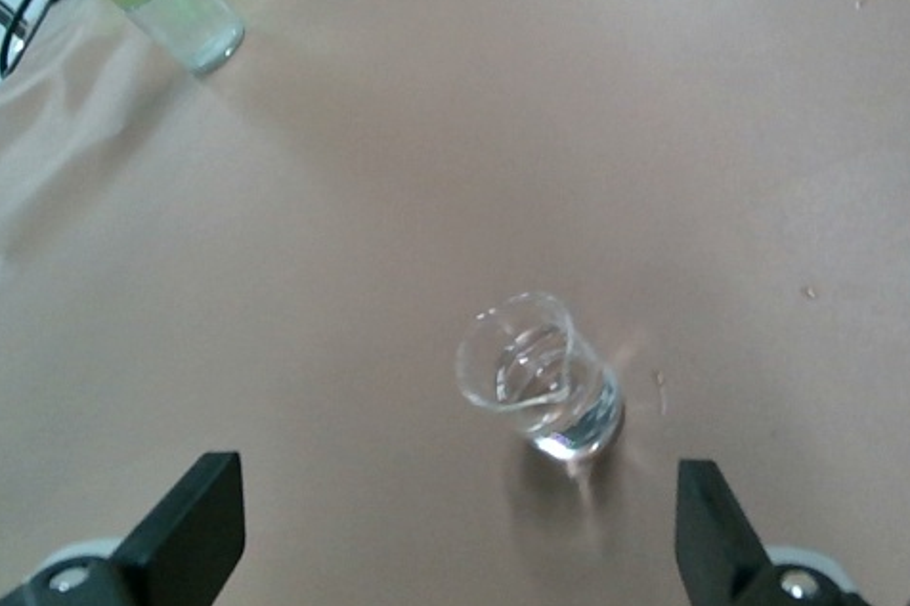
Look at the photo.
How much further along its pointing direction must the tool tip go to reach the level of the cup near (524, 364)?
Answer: Approx. 159 millimeters.
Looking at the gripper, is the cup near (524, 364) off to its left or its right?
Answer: Right.
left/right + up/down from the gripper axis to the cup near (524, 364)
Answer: 17 millimeters to the right, then 29 millimeters down.
